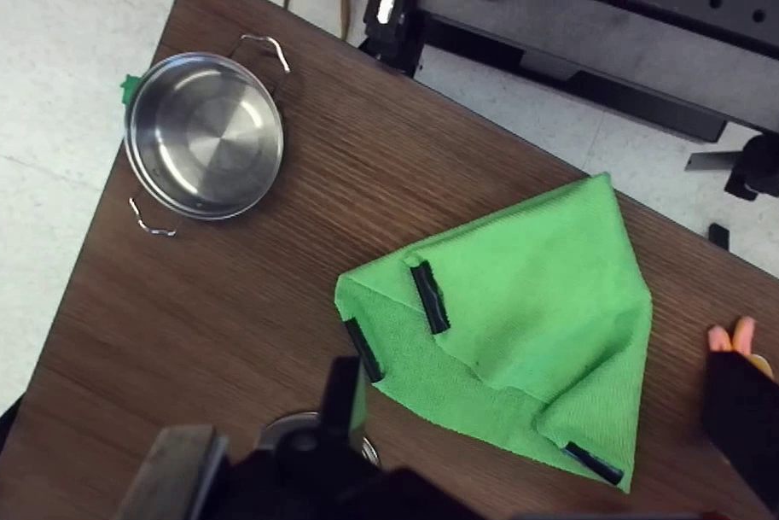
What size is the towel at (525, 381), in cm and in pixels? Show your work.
Actual size ≈ 17.8 cm
Edges: (465, 224), (559, 467)
Size in the image = √((559 - 465)² + (467 - 224)²) = 261 px
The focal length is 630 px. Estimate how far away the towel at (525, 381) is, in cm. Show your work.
Distance = focal length × actual size / size in the image = 630 × 17.8 / 261 = 43.0 cm
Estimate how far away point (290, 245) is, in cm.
42.2
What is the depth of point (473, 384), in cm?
42.2
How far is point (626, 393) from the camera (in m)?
0.397
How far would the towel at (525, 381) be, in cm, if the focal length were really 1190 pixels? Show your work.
Distance = focal length × actual size / size in the image = 1190 × 17.8 / 261 = 81.2 cm
